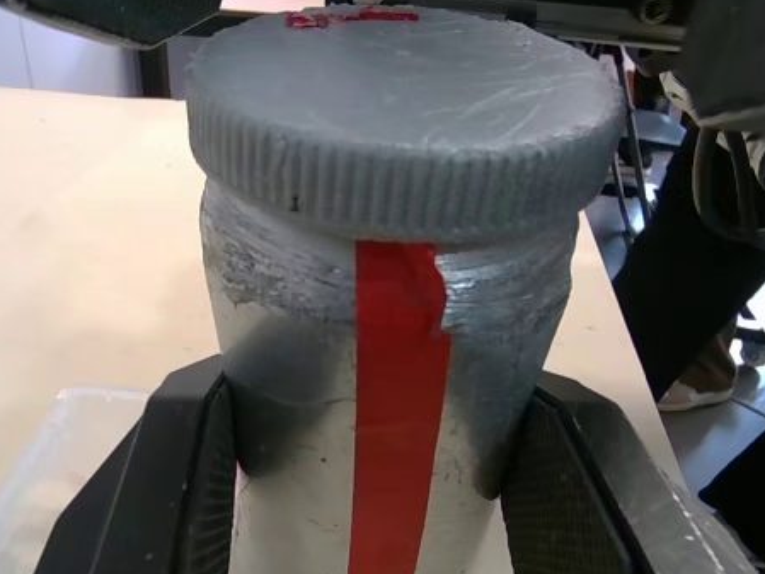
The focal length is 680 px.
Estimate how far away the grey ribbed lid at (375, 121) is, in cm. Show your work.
Physical size ≈ 4.3 cm
Endpoints: (190, 112), (619, 135)
Apparent size = √((619 − 190)² + (135 − 112)²) = 430 px
Distance = focal length × physical size ÷ apparent size = 680 × 4.3 ÷ 430 = 6.8 cm
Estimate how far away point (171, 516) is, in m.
0.063
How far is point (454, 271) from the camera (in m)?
0.064
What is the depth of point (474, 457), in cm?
7.9
